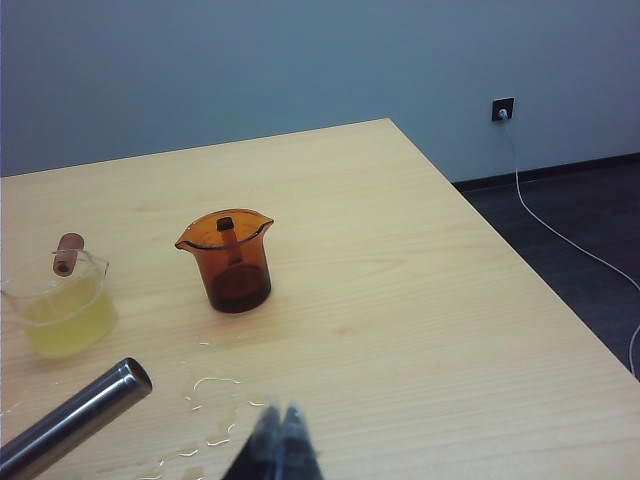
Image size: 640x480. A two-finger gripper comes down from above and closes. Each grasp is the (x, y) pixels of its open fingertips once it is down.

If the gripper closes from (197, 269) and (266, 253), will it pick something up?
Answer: No

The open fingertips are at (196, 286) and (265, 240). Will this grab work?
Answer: Yes

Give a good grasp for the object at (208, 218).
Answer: [[171, 276], [289, 246]]

